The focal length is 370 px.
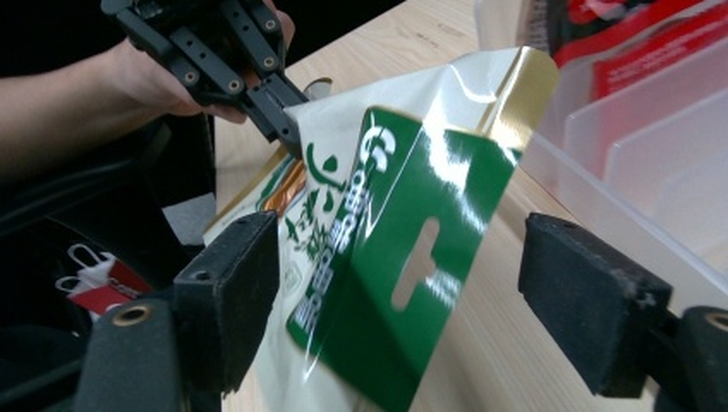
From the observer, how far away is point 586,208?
0.560 ft

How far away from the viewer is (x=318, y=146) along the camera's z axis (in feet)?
0.510

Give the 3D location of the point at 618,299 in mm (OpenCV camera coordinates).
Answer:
(45, 17, 65)

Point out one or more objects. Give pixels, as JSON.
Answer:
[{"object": "green header", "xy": [404, 249]}]

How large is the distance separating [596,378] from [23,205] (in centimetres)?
46.8

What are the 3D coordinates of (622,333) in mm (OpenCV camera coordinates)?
(46, 23, 65)

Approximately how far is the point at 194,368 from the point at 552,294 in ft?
0.252

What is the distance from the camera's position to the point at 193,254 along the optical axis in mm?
1293

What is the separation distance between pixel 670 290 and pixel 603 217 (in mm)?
109

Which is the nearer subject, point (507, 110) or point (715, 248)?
point (507, 110)

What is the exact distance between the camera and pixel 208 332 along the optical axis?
6.5cm

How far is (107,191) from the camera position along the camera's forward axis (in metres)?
0.350

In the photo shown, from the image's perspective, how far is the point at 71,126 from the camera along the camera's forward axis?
1.055ft

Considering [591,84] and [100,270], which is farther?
[100,270]

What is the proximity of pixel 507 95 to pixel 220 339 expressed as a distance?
0.092 m

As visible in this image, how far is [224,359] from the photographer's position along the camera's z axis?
2.63 inches

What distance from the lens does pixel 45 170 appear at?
0.353m

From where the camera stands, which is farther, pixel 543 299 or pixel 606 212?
pixel 606 212
